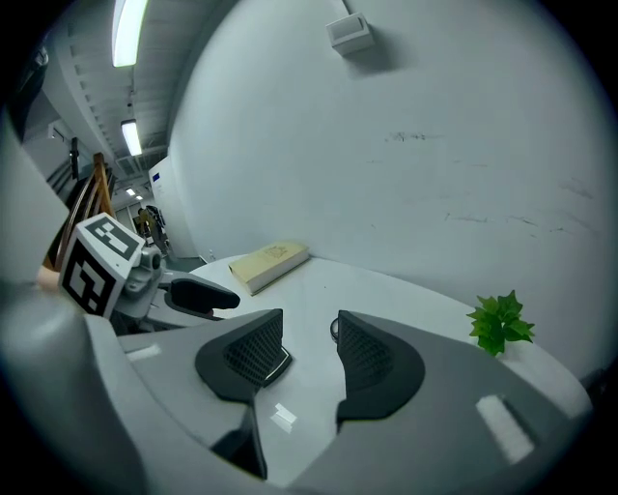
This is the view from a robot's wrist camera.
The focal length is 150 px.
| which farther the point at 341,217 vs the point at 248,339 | The point at 341,217 |
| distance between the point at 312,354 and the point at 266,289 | 8.5 inches |
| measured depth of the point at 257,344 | 2.7 inches |
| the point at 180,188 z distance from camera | 69.3 inches |
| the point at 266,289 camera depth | 14.7 inches |
